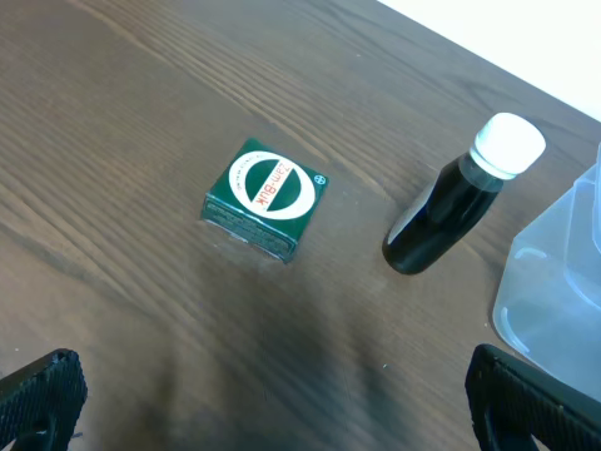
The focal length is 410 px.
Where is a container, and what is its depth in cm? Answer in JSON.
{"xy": [579, 307], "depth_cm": 22.1}
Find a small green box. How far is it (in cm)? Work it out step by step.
Pixel: (264, 194)
Edges: (222, 175), (308, 220)
Apparent size = sqrt((308 - 222)^2 + (220 - 175)^2) = 97 px
Physical size: about 6.0 cm
Distance = focal length * physical size / apparent size = 410 * 6.0 / 97 = 25.4 cm
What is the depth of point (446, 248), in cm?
25.6
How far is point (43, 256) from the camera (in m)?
0.22
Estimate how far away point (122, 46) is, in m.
0.34
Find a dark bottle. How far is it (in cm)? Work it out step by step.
Pixel: (451, 206)
Edges: (393, 267), (528, 122)
Apparent size = sqrt((528 - 393)^2 + (267 - 122)^2) = 198 px
Physical size: about 11.6 cm
Distance = focal length * physical size / apparent size = 410 * 11.6 / 198 = 24.0 cm
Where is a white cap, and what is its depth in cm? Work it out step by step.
Pixel: (508, 145)
Edges: (486, 170), (528, 122)
Apparent size = sqrt((528 - 486)^2 + (170 - 122)^2) = 64 px
Physical size: about 3.3 cm
Distance = focal length * physical size / apparent size = 410 * 3.3 / 64 = 21.1 cm
